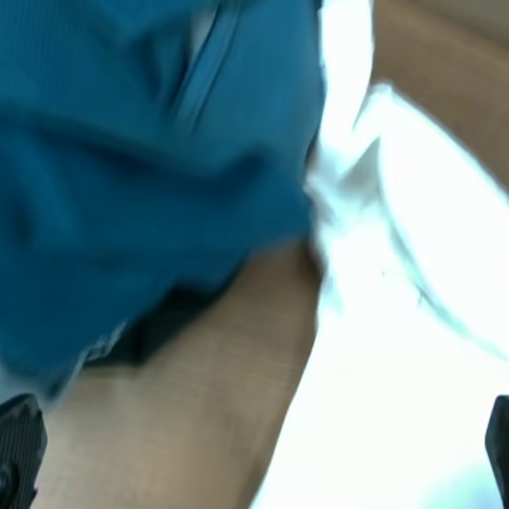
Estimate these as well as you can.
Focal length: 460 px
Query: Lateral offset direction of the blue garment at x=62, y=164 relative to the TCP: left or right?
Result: left
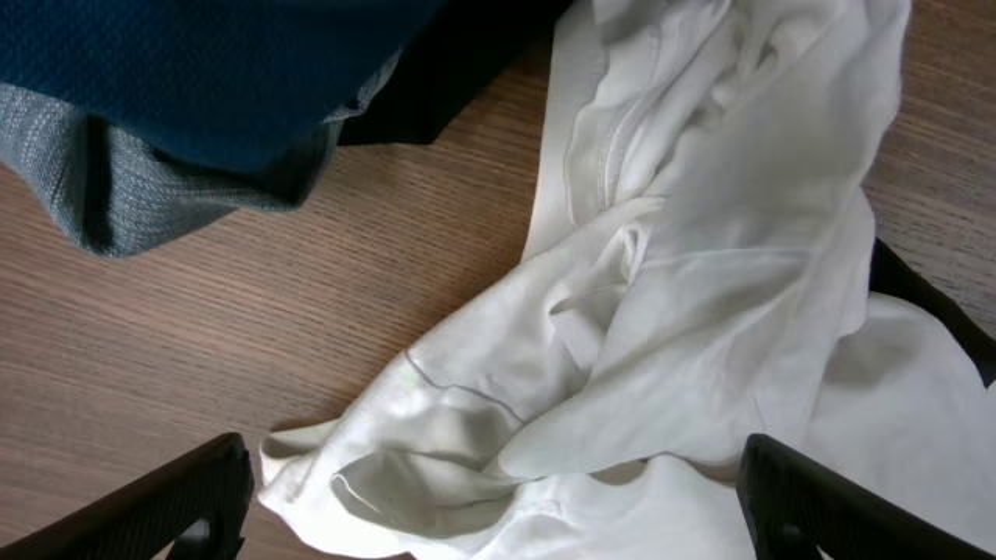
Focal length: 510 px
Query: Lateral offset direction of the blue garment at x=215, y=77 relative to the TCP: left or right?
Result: left
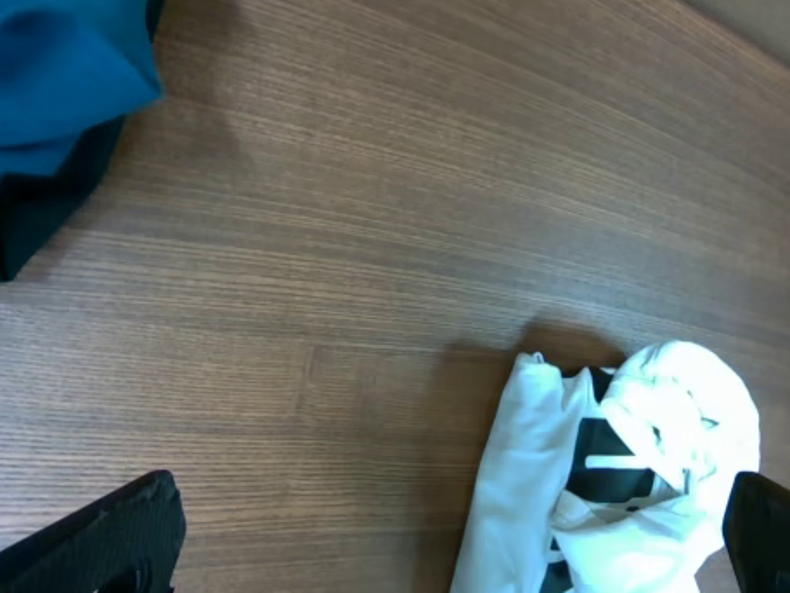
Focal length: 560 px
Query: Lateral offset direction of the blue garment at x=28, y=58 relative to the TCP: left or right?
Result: left
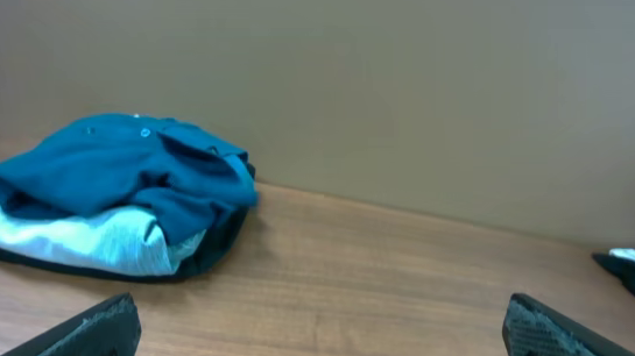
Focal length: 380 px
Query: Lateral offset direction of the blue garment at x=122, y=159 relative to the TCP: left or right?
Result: left
